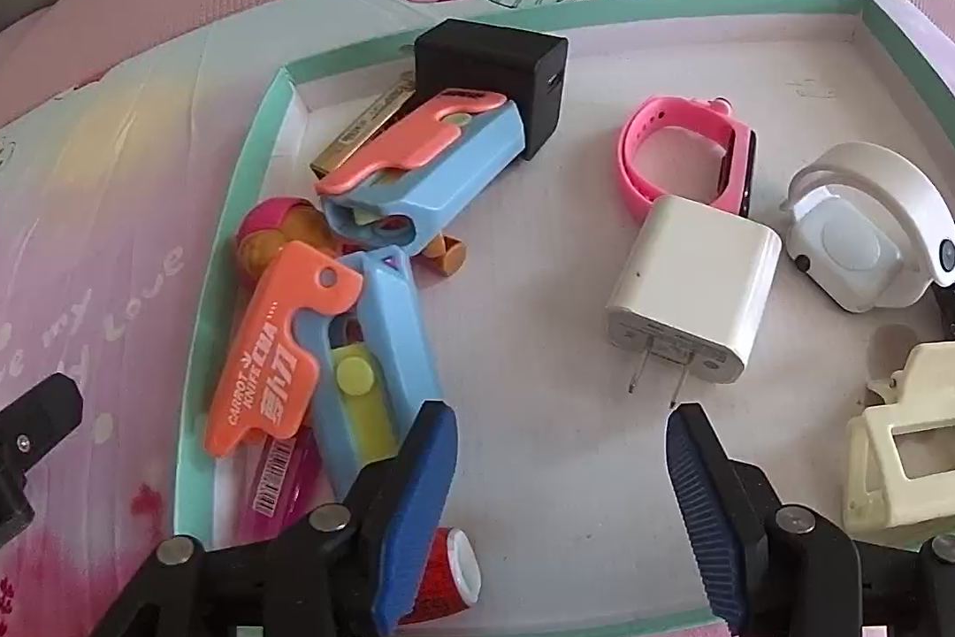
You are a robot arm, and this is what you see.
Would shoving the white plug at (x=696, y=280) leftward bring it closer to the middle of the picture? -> Yes.
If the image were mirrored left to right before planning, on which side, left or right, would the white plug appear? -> Left.
